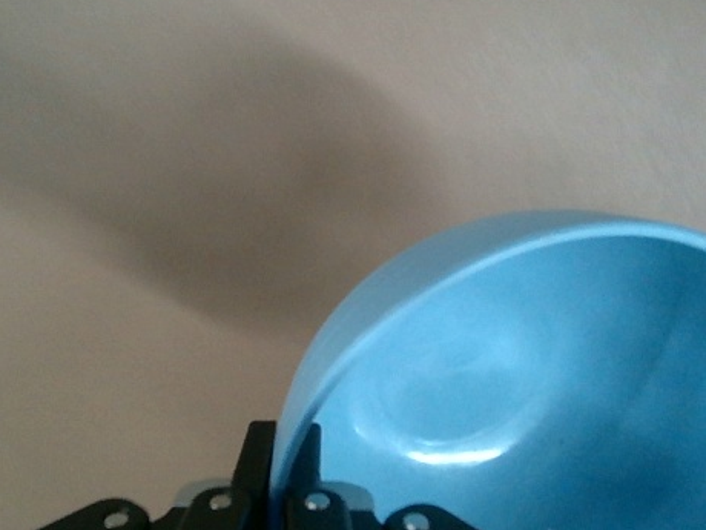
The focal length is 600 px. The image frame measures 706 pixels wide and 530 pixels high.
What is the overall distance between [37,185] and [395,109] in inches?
6.79

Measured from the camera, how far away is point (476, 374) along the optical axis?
0.603 feet

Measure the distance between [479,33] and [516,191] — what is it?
75mm

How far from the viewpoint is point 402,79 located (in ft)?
0.865

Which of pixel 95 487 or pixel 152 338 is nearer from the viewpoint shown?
pixel 152 338

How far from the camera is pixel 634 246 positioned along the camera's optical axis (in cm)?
15.5

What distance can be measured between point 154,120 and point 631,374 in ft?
0.709

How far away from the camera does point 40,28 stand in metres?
0.247

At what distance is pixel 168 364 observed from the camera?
316 mm

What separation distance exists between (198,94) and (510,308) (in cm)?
17.0

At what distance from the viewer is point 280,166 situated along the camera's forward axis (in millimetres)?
277

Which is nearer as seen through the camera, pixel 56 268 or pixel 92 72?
pixel 92 72

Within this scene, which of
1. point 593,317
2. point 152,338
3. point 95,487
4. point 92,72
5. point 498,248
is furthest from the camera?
point 95,487

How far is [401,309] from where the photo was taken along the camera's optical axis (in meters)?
0.112

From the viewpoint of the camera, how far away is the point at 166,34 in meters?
0.251

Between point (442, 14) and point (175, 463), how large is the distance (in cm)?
27.8

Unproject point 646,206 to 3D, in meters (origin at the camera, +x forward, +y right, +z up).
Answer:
(0.293, 0.141, 0.028)

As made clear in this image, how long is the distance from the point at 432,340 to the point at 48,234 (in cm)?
20.8

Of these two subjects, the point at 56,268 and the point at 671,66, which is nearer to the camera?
the point at 671,66

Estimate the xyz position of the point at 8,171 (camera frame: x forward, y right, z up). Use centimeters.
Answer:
(27.1, -16.3, 4.4)

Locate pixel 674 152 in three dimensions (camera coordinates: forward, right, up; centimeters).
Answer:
(28.3, 15.0, 5.2)

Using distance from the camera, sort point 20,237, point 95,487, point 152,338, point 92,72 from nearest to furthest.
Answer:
point 92,72, point 20,237, point 152,338, point 95,487

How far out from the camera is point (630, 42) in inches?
10.33
